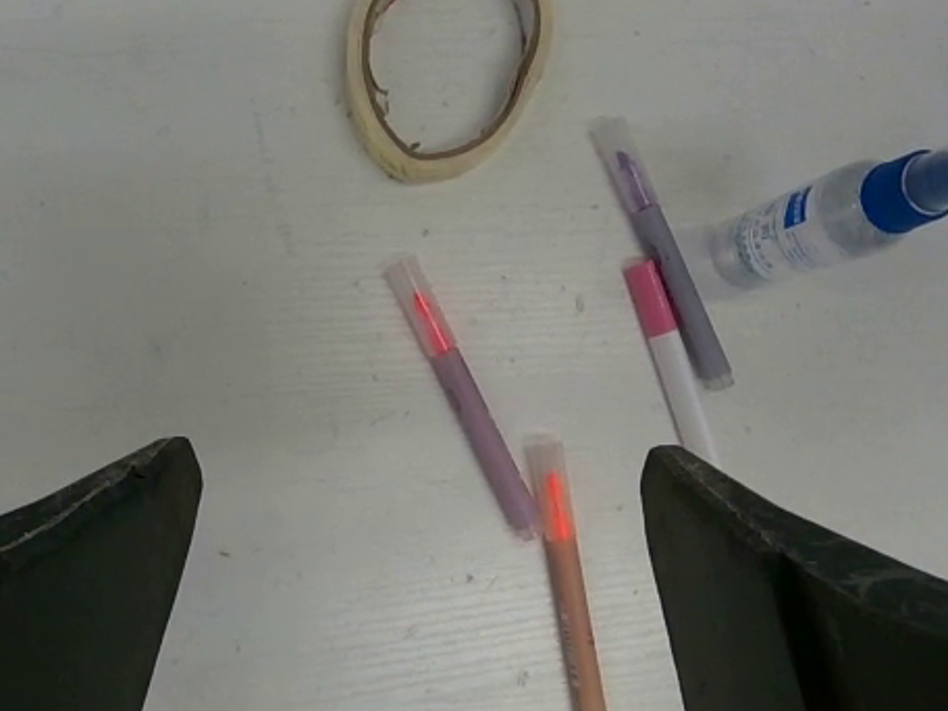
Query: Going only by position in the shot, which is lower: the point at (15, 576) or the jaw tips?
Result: In the shot, the point at (15, 576) appears lower than the jaw tips.
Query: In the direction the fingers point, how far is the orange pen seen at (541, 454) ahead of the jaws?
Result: 0.100 m along the approach axis.
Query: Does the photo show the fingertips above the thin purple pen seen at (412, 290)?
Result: No.
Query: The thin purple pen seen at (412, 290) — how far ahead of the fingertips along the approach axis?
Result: About 0.145 m.
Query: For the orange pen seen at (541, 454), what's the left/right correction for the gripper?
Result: Best guess: 0.043 m to the right.
